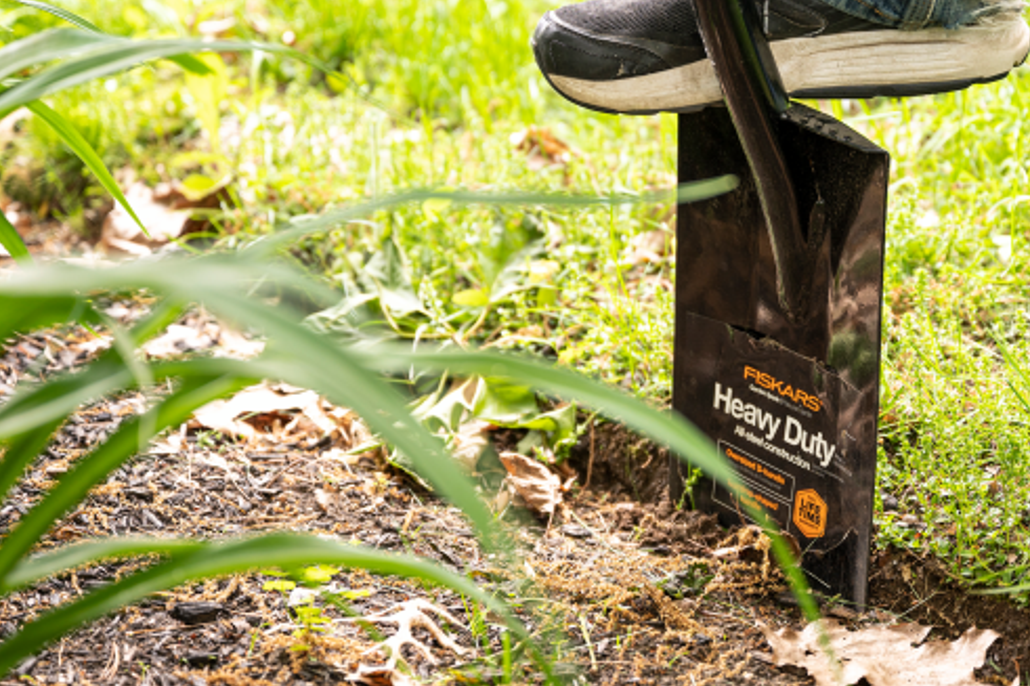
[request] what is distance of the black shovel blade at pixel [783, 353] to the camera
[reply] 0.922 metres
[request] I want to know how far the shoe sole at pixel [829, 70] is from the camera.
[reply] 0.924 metres
[request] Estimate, in the real 3D scene, the distance from the shoe sole at pixel [829, 70] to the black shovel blade at pixel [783, 353].
[reply] 0.166 metres
